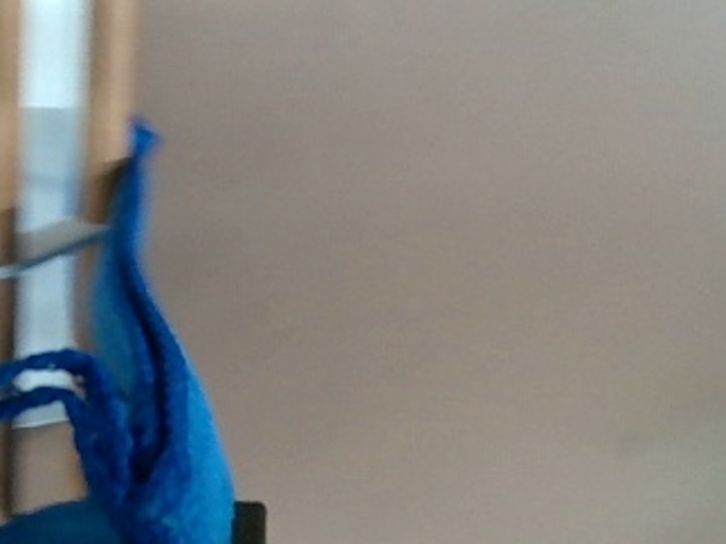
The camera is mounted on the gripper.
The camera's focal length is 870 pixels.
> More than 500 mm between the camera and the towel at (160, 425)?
no
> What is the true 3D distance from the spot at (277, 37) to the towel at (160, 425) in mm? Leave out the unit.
239
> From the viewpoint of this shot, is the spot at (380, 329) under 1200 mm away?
yes
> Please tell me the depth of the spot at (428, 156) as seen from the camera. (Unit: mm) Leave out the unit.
480
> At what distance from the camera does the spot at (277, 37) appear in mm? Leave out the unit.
399
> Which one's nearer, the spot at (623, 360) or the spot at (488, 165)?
spot at (488, 165)
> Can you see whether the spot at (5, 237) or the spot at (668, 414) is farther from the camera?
spot at (668, 414)
